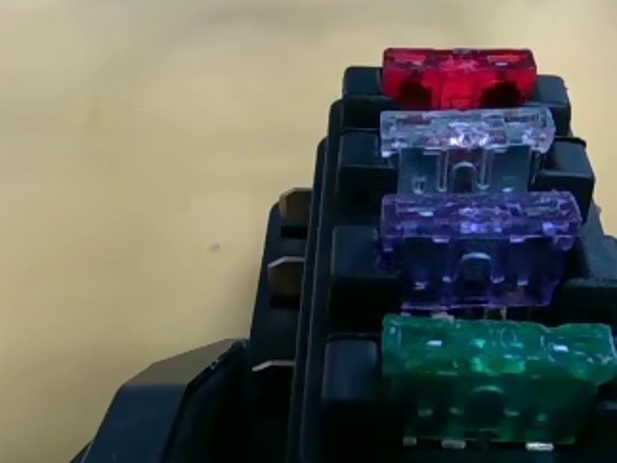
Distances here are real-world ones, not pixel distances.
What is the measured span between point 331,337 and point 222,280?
0.052m

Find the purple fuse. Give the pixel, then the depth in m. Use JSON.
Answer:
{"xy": [482, 238], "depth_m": 0.074}

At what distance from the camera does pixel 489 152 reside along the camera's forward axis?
8.6 cm

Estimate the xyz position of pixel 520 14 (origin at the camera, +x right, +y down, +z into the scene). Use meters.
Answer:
(0.052, -0.054, 0.188)

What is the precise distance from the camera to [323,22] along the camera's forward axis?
184mm

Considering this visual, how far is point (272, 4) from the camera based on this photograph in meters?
0.191

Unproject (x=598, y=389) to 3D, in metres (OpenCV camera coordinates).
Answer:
(0.025, 0.014, 0.064)

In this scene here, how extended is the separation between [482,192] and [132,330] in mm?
56

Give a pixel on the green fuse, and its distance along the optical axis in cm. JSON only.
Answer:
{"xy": [497, 372], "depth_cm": 6.3}

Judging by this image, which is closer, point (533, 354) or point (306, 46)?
point (533, 354)

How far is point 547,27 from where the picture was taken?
0.599ft

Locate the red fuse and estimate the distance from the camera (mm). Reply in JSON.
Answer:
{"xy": [459, 75], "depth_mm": 101}

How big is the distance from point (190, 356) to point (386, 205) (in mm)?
28

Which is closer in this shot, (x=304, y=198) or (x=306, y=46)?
(x=304, y=198)

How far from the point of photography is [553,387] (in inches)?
2.49

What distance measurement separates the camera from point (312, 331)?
0.078 metres

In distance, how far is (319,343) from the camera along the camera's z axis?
7.6 centimetres

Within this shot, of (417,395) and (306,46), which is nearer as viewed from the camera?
(417,395)

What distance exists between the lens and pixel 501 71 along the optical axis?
101 mm

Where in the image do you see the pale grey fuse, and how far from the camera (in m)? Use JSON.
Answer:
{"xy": [467, 140], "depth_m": 0.087}
